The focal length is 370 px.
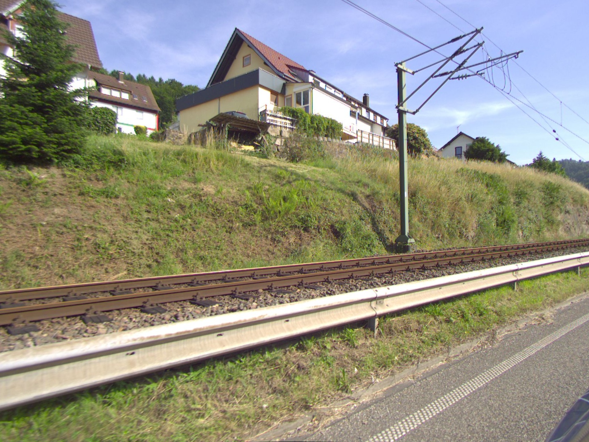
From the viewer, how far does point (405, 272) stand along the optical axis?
758 cm

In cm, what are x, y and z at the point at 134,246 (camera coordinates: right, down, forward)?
(-434, 67, 996)

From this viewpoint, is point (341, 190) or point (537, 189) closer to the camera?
point (341, 190)

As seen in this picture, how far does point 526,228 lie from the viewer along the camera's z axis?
23943 mm

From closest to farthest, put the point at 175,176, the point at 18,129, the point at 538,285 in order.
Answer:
the point at 538,285
the point at 18,129
the point at 175,176

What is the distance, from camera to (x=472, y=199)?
19.9 m

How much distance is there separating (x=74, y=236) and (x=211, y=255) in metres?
3.54

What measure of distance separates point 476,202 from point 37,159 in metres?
19.9

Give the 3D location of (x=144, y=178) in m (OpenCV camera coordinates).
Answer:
(-5.31, -1.46, 13.02)

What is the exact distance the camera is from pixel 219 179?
14.6 metres

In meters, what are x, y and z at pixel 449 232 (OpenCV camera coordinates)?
(7.71, 0.56, 18.14)

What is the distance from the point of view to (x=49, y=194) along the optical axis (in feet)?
34.2

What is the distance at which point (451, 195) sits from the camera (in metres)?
18.6

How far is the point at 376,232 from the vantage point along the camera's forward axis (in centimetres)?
1519

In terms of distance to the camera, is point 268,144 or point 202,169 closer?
point 202,169

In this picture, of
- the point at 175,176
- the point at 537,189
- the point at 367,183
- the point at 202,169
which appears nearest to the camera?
the point at 175,176

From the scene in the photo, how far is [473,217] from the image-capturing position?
19.0 meters

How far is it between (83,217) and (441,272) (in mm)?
9411

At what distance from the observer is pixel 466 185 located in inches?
789

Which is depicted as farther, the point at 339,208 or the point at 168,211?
the point at 339,208

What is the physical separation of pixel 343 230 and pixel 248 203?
3662 mm

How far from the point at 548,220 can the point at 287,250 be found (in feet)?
83.0

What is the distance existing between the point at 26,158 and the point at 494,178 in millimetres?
24924
